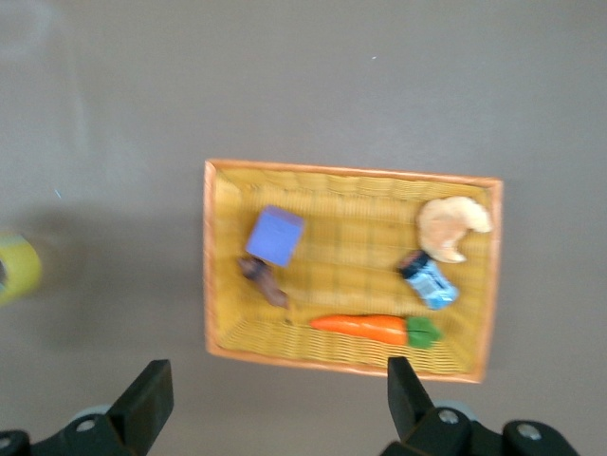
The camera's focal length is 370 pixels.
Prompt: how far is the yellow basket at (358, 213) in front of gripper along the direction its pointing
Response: The yellow basket at (358, 213) is 0.390 metres ahead.

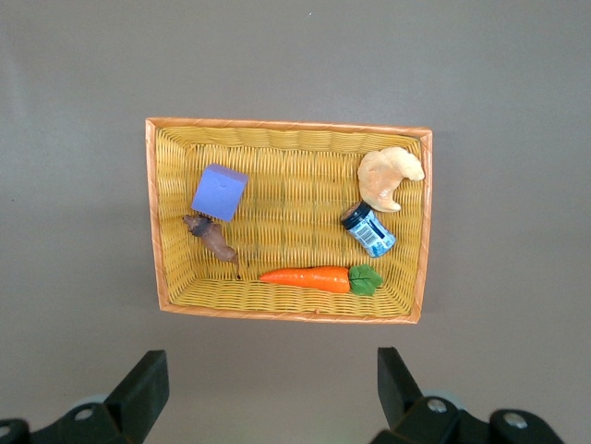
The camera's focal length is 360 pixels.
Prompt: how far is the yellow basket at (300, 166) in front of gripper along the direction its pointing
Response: The yellow basket at (300, 166) is 0.399 metres ahead.

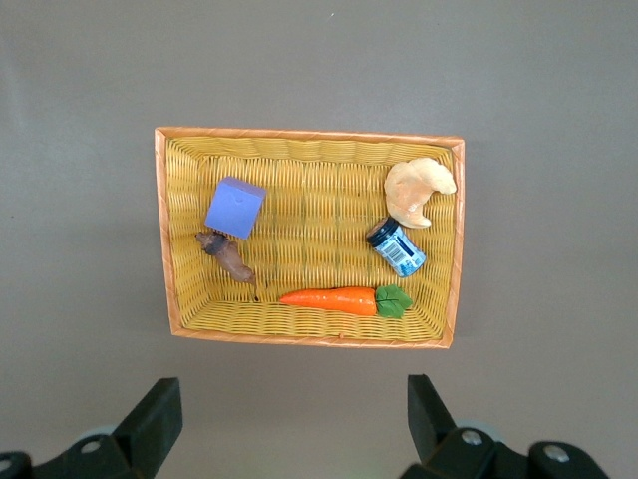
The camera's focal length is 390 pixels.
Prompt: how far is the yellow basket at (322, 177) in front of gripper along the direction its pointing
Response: The yellow basket at (322, 177) is 0.399 metres ahead.

